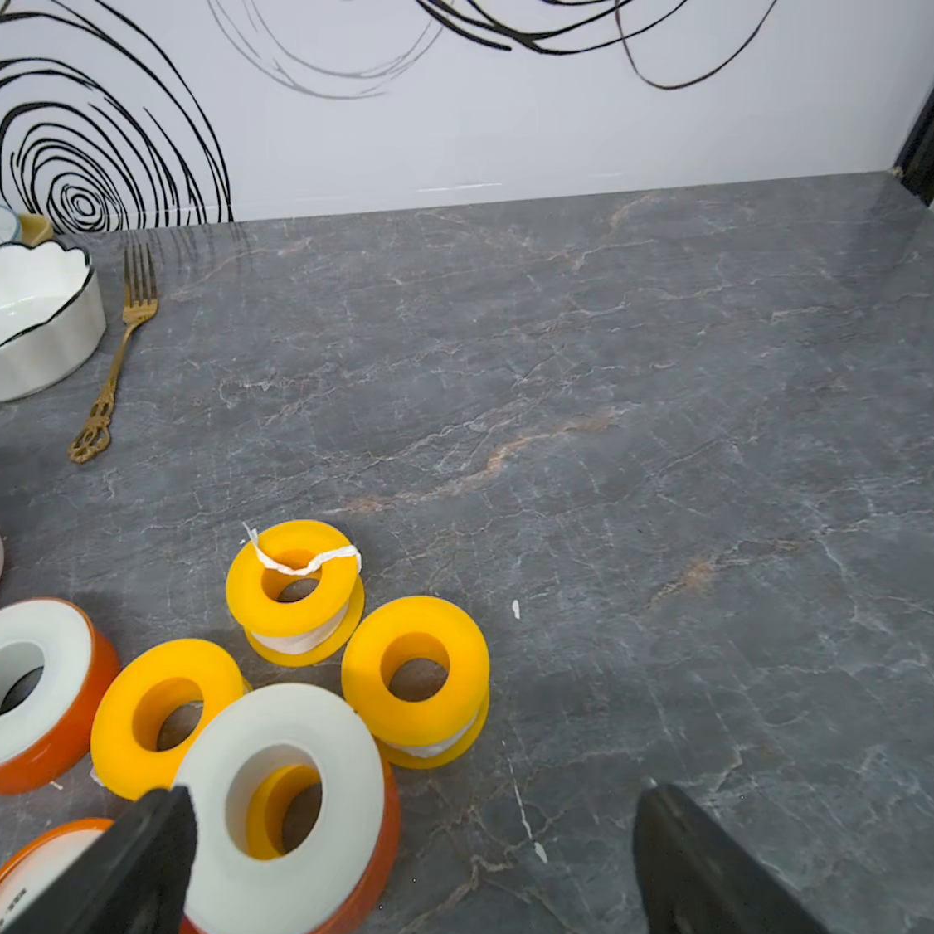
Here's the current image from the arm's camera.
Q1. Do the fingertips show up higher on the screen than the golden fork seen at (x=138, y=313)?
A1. No.

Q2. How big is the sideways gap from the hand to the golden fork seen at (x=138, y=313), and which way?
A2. Roughly 21.5 centimetres to the left.

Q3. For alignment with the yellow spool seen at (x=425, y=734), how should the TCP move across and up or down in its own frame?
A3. It's 0.4 centimetres to the right and 7.3 centimetres down in the gripper's frame.

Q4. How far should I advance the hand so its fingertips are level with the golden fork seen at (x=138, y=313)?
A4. Something like 38.0 centimetres.

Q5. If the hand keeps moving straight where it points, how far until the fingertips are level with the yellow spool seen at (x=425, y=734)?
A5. Approx. 8.0 centimetres.

